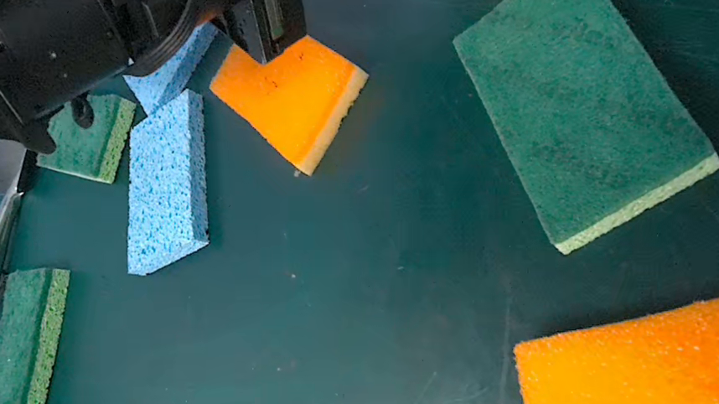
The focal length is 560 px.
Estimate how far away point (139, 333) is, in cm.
43.0
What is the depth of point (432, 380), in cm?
27.9
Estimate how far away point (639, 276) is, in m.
0.236
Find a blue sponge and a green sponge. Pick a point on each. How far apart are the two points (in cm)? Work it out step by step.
Blue sponge: at (164, 143), depth ~ 44.4 cm
Green sponge: at (606, 143), depth ~ 23.7 cm
Offset in the image plane ~ 26.2 cm
Depth offset = 44.4 - 23.7 = 20.7 cm
Total distance = sqrt(offset in the image plane**2 + depth offset**2) = sqrt(26.2**2 + 20.7**2) = 33.4 cm
